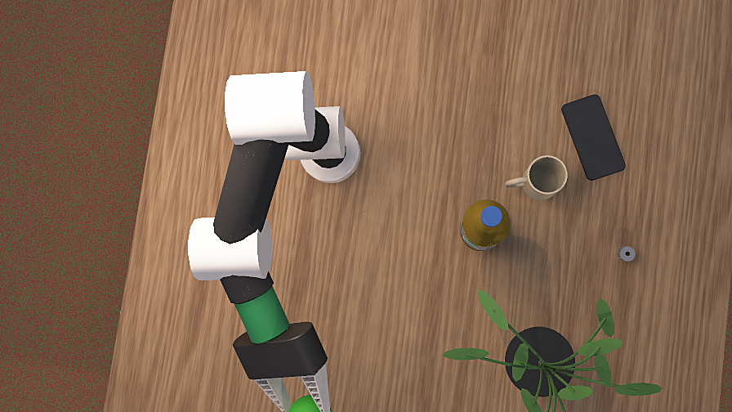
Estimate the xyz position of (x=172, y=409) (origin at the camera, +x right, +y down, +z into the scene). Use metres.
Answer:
(-0.371, 0.391, 1.374)

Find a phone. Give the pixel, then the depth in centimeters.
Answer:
(593, 137), 133.9 centimeters

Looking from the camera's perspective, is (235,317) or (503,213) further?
(235,317)

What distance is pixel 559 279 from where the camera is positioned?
1.33 metres

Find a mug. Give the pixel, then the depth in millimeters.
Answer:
[542, 177], 1345 millimeters

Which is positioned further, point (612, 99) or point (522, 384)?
point (612, 99)

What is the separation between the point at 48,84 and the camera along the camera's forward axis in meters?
2.36

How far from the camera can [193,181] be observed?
1.42 meters

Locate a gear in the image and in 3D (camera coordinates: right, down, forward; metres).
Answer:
[628, 255], at (0.477, 0.090, 1.300)

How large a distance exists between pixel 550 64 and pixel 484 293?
0.60 meters

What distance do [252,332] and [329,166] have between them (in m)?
0.42

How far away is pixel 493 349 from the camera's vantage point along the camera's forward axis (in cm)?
132.4

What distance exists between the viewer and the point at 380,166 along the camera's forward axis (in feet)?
4.54

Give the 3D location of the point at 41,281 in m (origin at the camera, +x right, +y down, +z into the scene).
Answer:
(-1.039, 0.242, 2.290)

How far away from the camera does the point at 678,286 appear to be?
1.30 metres

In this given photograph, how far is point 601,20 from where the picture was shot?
1369 millimetres

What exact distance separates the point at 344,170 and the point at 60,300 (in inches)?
53.54

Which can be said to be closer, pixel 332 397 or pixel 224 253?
pixel 224 253

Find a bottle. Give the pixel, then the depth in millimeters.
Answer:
(484,225), 1075 millimeters

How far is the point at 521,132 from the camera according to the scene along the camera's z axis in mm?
1362

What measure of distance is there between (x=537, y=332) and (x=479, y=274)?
171 millimetres
